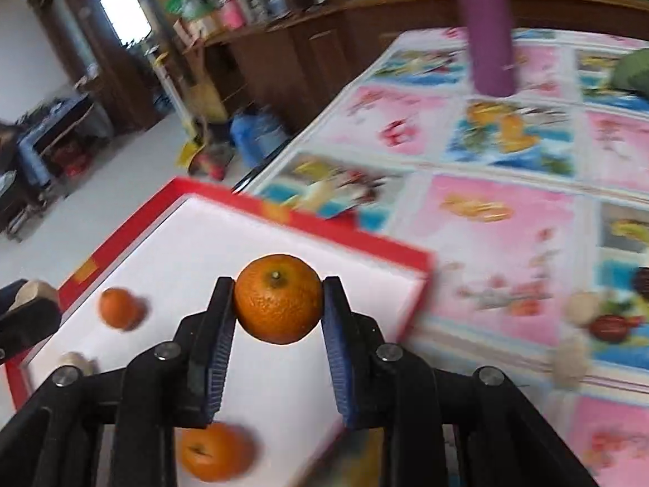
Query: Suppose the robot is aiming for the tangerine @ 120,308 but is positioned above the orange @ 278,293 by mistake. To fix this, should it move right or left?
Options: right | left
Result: left
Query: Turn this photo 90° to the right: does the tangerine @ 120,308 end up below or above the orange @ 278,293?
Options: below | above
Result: above
